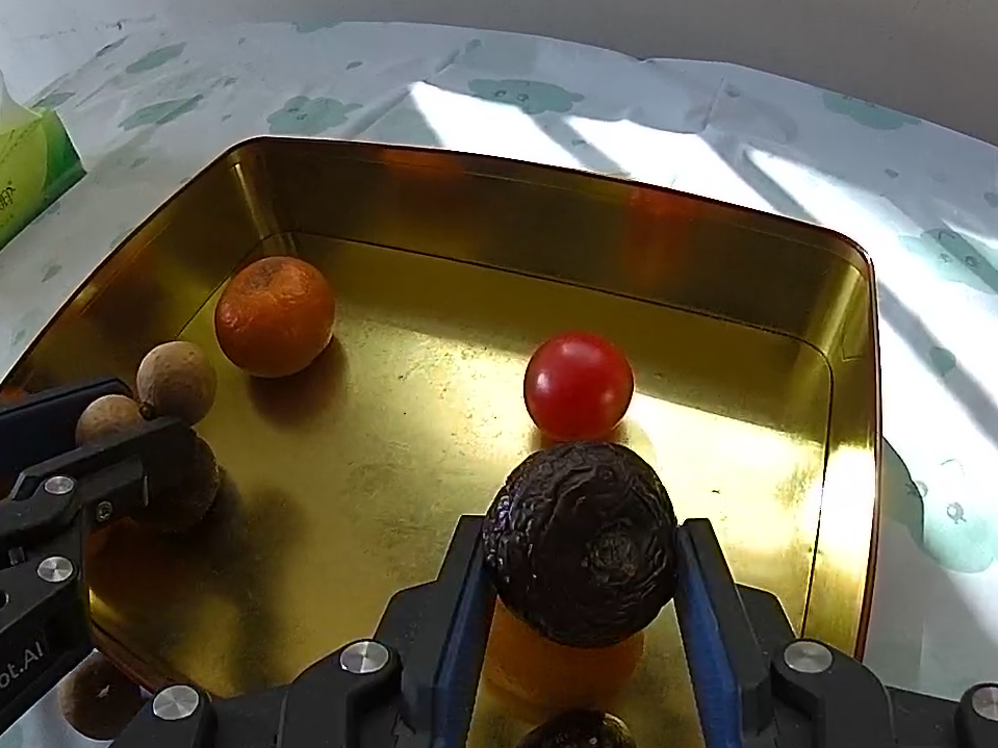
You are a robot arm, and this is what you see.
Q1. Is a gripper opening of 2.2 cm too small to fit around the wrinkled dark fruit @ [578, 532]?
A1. Yes.

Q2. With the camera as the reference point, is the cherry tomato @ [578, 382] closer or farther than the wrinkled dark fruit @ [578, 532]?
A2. farther

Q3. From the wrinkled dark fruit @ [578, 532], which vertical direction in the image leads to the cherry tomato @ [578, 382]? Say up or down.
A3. up

